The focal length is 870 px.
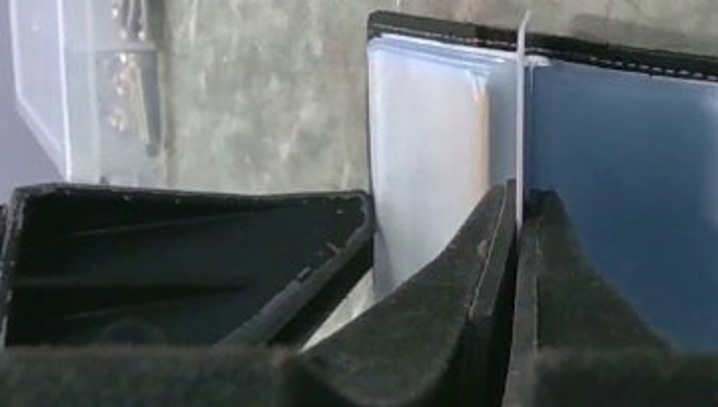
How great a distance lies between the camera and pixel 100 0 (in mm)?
443

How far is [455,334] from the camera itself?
85mm

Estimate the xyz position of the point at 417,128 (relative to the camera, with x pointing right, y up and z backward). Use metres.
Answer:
(0.014, 0.017, -0.200)

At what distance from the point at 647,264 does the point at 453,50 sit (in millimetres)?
68

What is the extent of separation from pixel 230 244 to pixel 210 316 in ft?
0.060

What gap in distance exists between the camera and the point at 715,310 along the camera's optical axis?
0.126 meters

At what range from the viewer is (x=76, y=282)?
213 mm

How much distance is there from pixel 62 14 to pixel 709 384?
44.3 cm

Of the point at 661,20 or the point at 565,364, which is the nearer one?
the point at 565,364

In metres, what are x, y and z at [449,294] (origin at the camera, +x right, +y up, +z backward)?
(0.010, -0.010, -0.097)

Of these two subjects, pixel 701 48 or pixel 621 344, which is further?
pixel 701 48

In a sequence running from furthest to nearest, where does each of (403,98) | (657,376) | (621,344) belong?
1. (403,98)
2. (621,344)
3. (657,376)

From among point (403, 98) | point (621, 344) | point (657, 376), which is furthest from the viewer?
point (403, 98)

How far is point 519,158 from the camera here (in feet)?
0.516

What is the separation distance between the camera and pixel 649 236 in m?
0.135

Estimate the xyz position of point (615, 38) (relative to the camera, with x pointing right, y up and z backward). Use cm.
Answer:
(4.7, 3.0, -15.4)

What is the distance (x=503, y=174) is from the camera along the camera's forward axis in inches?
6.66

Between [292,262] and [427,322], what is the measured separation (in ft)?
0.440

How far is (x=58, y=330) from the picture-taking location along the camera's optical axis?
0.213m

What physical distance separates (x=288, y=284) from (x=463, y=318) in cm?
13.2

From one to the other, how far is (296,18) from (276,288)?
11.2 centimetres

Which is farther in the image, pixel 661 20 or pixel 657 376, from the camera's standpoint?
pixel 661 20

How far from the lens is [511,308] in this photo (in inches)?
3.91
